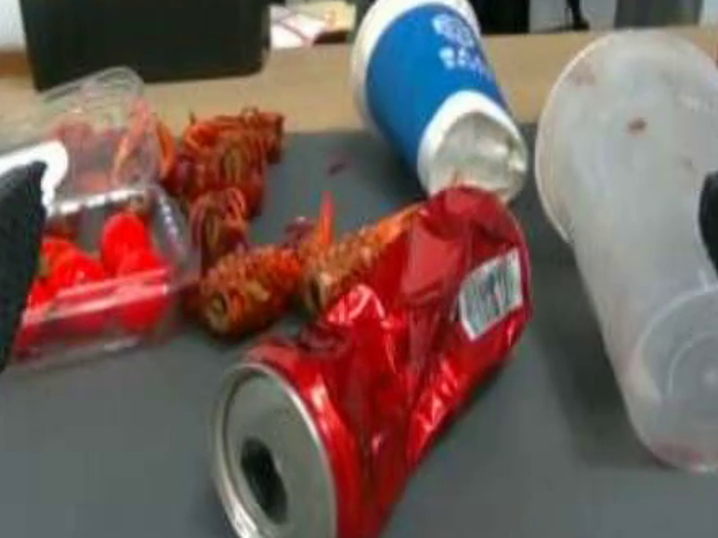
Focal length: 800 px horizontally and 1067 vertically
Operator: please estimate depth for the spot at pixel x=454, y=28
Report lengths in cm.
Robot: Maybe 48.6 cm.
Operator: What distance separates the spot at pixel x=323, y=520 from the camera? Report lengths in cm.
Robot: It's 24.2 cm away.
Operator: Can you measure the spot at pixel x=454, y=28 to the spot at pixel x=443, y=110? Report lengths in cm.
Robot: Looks like 6.5 cm.
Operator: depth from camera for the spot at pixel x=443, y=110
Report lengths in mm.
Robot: About 441 mm.
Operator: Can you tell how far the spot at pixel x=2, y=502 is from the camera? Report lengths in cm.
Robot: Approximately 29.0 cm.
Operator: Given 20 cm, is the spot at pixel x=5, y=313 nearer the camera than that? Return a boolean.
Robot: true
